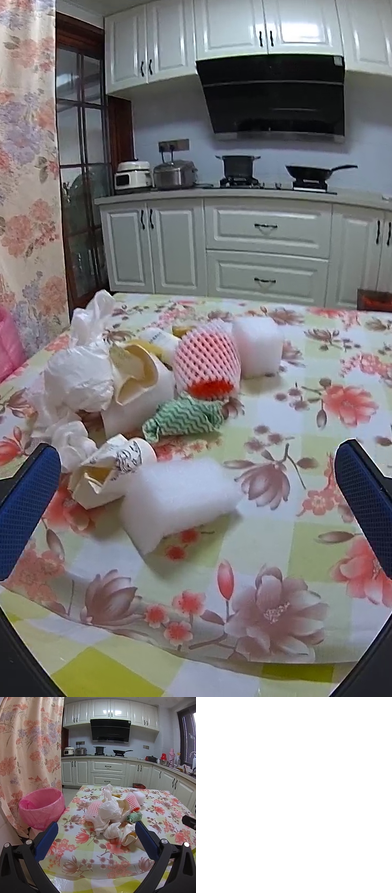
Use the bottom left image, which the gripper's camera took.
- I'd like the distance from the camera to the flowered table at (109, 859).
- Approximately 22.0 centimetres.
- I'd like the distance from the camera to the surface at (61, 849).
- Approximately 24.3 centimetres.
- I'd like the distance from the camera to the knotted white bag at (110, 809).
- Approximately 30.8 centimetres.
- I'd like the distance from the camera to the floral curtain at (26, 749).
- Approximately 39.3 centimetres.
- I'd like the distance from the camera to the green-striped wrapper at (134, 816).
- Approximately 34.5 centimetres.
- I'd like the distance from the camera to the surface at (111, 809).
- Approximately 30.8 centimetres.
